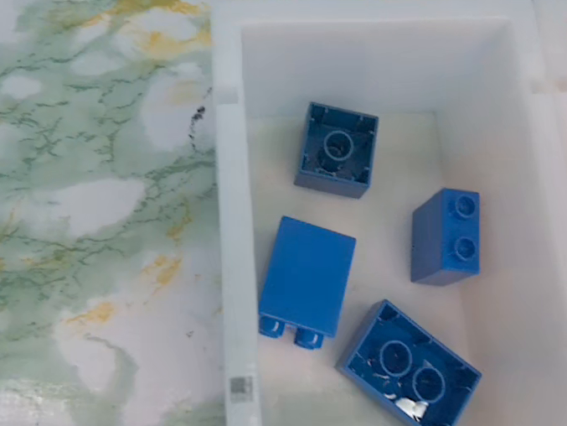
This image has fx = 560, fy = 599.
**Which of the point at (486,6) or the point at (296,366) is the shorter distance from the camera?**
The point at (486,6) is closest.

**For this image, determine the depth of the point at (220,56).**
Its depth is about 19.3 cm.

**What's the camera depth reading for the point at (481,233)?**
The depth is 24.2 cm.

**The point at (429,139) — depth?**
That's 27.9 cm.

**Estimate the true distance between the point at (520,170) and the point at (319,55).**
Around 8.5 cm, point to point.

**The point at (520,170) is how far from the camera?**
About 21.1 cm from the camera.

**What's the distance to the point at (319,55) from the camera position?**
Estimated at 22.0 cm.

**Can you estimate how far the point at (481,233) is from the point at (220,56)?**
Looks like 13.1 cm.

